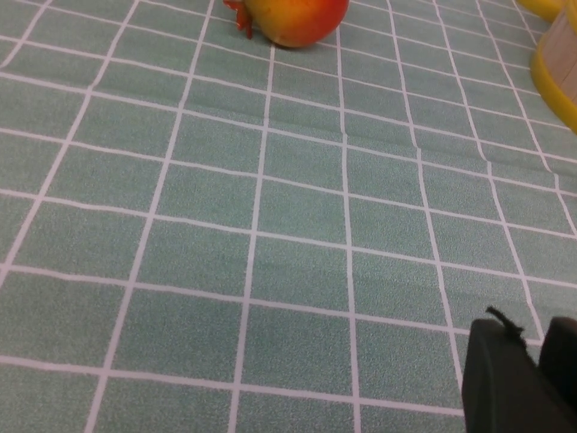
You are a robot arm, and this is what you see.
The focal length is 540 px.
1. The point at (172,389) is how far from the camera? Use inches.
7.8 inches or so.
2. Does the point at (2,258) or the point at (381,97) sit farther from the camera?
The point at (381,97), by depth.
3. How far are the point at (172,389) and the point at (315,149) from each other? Use inches.
Just about 6.4 inches.
4. Are the camera and the point at (464,187) separated by more than 5 inches? Yes or no?
Yes
